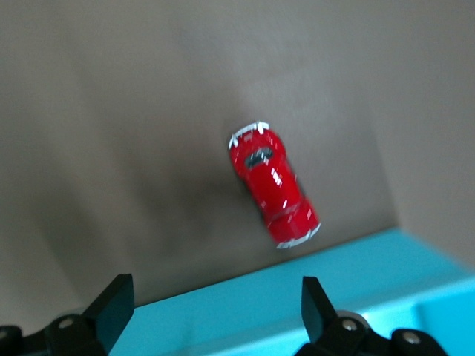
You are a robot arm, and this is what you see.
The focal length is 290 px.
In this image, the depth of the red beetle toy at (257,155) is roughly 230 mm.
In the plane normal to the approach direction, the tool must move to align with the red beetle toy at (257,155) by 26 mm right and 71 mm up.
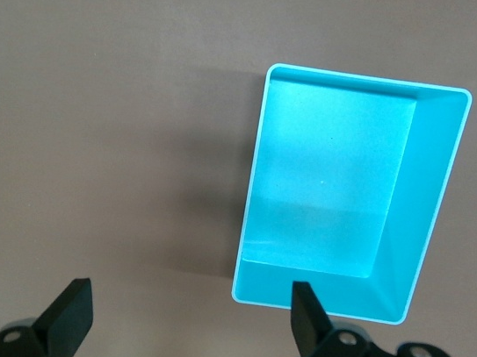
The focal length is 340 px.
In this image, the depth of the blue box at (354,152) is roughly 516 mm.
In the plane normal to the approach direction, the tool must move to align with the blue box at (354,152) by 223 mm right and 40 mm up.
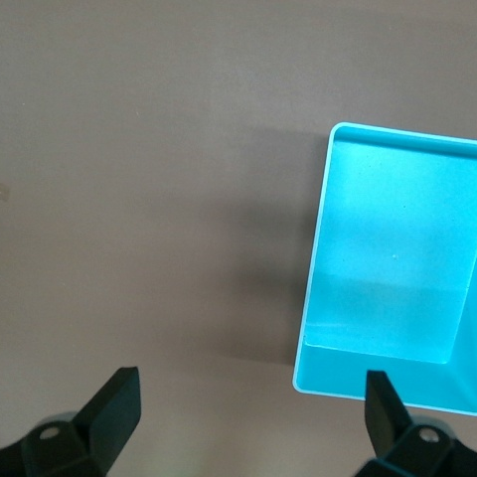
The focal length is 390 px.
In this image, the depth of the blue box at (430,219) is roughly 518 mm.
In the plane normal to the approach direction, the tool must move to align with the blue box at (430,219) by 215 mm right and 46 mm up.
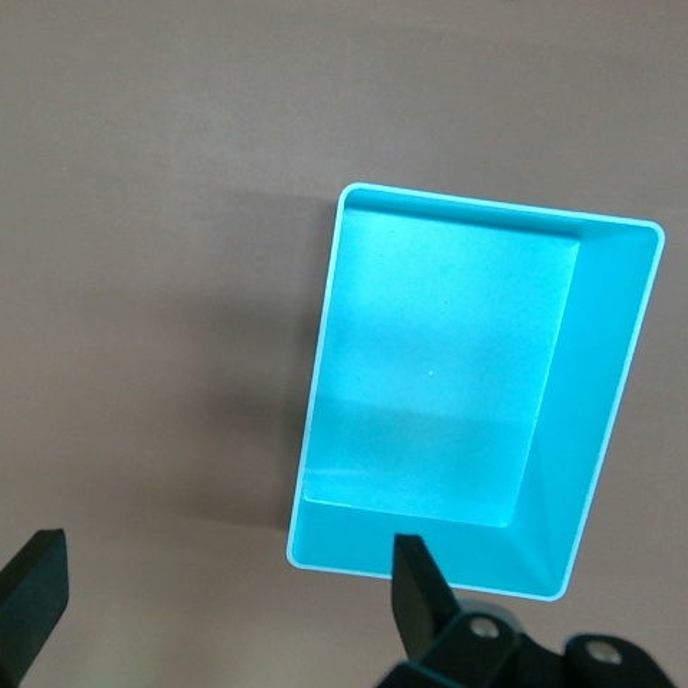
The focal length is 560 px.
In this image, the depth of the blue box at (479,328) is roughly 526 mm.
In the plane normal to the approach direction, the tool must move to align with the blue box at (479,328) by 212 mm right and 34 mm up.
